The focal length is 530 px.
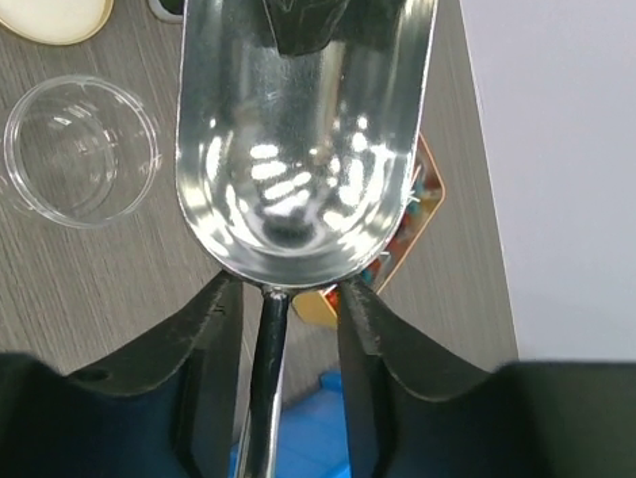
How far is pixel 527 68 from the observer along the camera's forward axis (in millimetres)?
613

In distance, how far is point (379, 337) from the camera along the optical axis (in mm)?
95

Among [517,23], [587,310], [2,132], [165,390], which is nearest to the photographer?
[165,390]

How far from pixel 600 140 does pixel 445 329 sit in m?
0.270

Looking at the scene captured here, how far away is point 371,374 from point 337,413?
364mm

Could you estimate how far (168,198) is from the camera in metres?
0.374

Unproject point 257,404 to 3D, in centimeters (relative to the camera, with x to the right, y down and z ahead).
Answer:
(-1.4, 3.8, 12.4)

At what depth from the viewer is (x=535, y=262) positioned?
0.682m

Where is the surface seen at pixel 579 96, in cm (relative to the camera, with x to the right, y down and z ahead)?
(28.8, -15.7, 58.4)

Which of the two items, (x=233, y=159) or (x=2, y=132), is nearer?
(x=233, y=159)

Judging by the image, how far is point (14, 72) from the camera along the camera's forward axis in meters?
0.302

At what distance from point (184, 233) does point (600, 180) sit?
1.538ft

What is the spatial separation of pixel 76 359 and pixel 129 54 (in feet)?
0.669

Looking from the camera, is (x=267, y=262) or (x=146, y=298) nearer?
(x=267, y=262)

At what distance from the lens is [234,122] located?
12.8 cm

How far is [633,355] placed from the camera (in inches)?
24.92

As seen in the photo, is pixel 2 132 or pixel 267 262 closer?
pixel 267 262

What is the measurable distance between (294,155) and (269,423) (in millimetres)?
64

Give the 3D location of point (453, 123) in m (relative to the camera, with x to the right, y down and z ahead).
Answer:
(0.161, -0.137, 0.629)

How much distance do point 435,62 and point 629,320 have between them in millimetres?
372

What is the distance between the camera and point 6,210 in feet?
0.989

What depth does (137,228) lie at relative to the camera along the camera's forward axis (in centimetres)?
35.8

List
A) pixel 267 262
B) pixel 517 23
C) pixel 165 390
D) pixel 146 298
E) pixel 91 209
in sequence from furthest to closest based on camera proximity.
pixel 517 23
pixel 146 298
pixel 91 209
pixel 267 262
pixel 165 390
